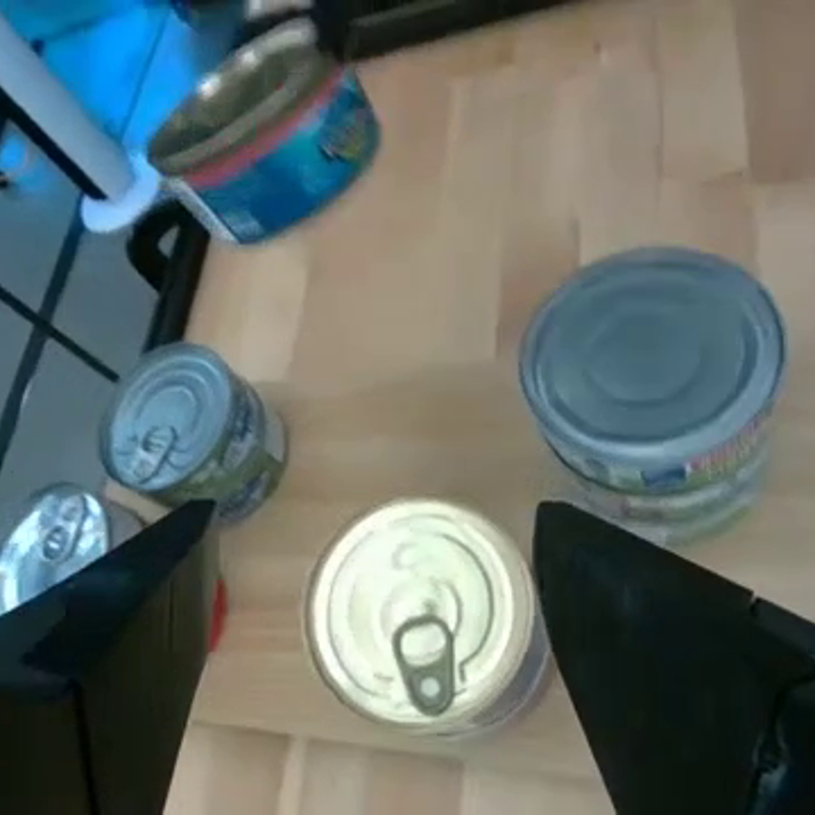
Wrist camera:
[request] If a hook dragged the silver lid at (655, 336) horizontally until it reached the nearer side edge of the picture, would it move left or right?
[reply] Right
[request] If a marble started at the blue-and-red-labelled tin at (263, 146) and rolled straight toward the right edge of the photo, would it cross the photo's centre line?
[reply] Yes
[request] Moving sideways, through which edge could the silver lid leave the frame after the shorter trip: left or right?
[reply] Right
